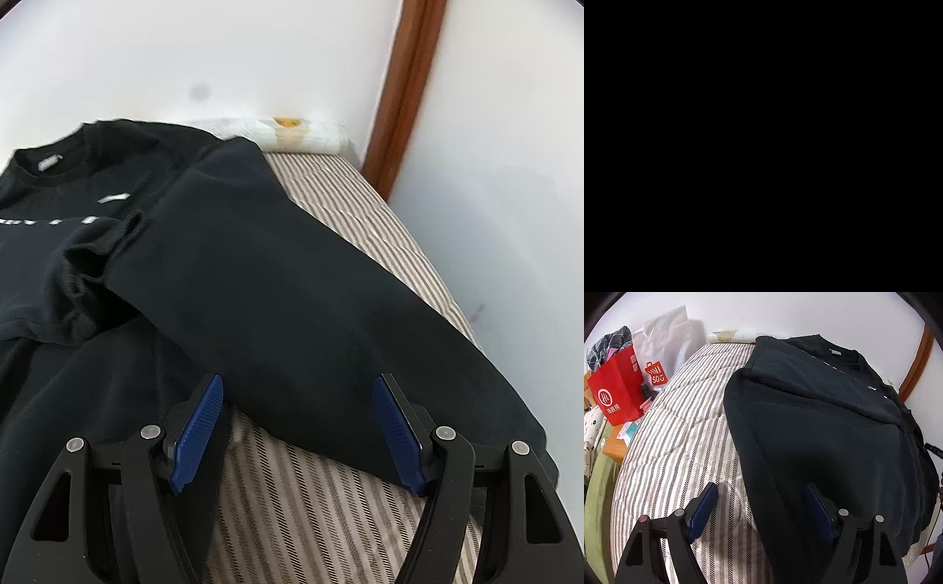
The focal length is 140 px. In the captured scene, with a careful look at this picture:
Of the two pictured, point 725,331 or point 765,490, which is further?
point 725,331

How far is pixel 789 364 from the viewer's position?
0.22 m

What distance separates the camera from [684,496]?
10.4cm

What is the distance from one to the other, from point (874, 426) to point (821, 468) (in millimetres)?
155

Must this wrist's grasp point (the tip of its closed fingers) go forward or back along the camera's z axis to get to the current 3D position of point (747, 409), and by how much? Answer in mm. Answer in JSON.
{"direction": "forward", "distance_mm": 29}

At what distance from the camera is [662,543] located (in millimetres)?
77

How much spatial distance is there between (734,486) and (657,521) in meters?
0.07

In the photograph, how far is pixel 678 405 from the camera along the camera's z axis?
166 mm

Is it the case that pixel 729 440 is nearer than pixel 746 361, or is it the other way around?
pixel 729 440

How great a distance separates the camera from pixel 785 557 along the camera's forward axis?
0.270 ft

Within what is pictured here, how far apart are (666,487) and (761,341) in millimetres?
367

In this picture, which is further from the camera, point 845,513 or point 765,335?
point 765,335

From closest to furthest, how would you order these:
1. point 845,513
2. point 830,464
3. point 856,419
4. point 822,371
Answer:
1. point 845,513
2. point 830,464
3. point 856,419
4. point 822,371

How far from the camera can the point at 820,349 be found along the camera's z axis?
0.31m

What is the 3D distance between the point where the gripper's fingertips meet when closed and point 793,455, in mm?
43

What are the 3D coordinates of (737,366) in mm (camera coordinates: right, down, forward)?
(-46, -162, 241)

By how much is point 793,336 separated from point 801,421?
0.34 m

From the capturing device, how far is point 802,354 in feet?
0.82

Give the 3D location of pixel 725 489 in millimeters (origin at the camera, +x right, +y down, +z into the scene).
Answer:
(-31, 37, 115)

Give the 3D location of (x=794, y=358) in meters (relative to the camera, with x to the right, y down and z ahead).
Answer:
(0.070, -0.183, 0.237)

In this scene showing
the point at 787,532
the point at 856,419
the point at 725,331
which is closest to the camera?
the point at 787,532

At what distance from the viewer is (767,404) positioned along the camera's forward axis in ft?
0.55

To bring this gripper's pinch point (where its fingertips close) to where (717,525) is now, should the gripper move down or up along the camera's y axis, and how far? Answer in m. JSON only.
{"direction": "down", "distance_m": 0.029}

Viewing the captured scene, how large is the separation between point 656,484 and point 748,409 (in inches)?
5.25

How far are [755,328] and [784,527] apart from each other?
0.47 metres

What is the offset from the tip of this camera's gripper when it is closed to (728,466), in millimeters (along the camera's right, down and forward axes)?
(-30, -17, -3)

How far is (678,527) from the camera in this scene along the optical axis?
57 millimetres
